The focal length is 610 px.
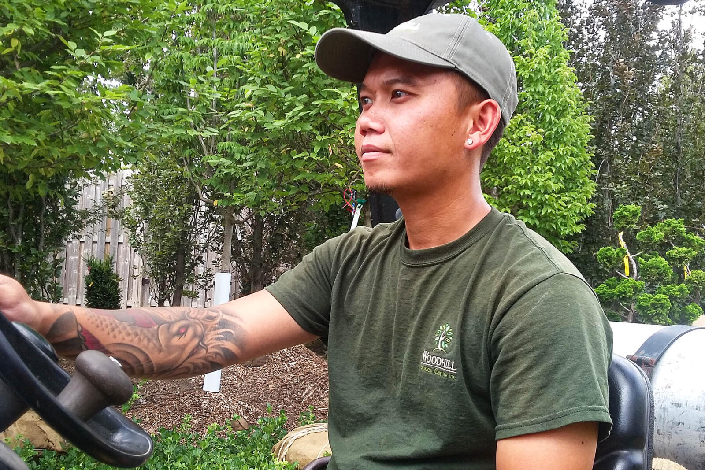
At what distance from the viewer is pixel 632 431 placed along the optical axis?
4.37ft

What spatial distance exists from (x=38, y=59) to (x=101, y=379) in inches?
140

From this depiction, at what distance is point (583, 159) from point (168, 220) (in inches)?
209

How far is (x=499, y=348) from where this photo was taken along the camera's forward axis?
49.2 inches

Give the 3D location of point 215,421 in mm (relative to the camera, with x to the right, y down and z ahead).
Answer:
(-1118, 1527, 4992)

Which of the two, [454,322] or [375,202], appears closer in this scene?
[454,322]

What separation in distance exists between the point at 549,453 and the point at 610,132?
37.0 ft

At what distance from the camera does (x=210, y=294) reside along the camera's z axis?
8914mm

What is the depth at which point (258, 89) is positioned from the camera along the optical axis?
15.1 feet

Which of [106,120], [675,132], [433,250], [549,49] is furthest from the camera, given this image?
[675,132]

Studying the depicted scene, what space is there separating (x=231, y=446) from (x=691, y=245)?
507 centimetres

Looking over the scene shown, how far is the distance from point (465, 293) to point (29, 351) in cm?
87

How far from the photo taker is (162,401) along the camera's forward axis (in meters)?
5.26

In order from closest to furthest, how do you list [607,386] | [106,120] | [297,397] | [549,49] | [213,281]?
[607,386] < [106,120] < [297,397] < [549,49] < [213,281]

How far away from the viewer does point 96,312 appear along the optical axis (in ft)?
5.06

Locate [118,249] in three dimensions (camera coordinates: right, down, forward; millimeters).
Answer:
(-3567, 222, 9320)

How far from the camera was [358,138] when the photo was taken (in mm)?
1602

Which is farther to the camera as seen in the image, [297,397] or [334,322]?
[297,397]

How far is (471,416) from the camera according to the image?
130cm

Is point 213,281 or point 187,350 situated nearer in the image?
point 187,350

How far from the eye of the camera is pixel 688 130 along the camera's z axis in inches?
434

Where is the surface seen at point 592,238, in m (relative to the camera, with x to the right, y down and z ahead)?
(4.08, 0.05, 10.37)

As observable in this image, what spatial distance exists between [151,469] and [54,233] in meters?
4.44
